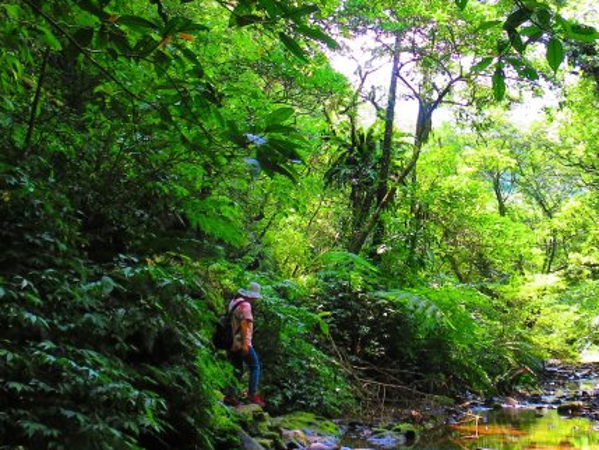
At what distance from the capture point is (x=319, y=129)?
12132 millimetres

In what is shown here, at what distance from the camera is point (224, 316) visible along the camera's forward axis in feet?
33.7

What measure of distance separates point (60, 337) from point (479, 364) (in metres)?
11.0

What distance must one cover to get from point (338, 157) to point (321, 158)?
0.58m

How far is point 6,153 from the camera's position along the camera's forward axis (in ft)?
19.4

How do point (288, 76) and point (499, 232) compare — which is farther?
point (499, 232)

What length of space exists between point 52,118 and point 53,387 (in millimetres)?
2403

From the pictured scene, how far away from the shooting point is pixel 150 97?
2779 millimetres

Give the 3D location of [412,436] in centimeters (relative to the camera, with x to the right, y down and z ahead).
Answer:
(156, 280, 1121)

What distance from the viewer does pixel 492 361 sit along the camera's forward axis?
15.8 metres

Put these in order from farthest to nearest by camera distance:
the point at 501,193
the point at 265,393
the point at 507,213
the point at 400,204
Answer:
the point at 501,193 → the point at 507,213 → the point at 400,204 → the point at 265,393

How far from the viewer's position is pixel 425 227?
16488 millimetres

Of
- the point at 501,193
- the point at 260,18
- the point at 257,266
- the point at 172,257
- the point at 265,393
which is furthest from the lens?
the point at 501,193

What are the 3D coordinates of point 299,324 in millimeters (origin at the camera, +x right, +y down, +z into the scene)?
(45, 1272, 10993)

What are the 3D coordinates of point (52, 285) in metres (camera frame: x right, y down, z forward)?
(-1.57, 0.36, 5.66)

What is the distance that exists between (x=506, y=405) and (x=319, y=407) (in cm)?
429

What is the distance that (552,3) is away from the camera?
6.42 ft

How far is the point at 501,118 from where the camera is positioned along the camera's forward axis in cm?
2279

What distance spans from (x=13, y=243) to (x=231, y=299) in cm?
467

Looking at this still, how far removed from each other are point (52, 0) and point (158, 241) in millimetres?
4777

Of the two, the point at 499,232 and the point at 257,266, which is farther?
the point at 499,232

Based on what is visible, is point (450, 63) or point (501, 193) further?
point (501, 193)

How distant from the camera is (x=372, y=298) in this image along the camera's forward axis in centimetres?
1383
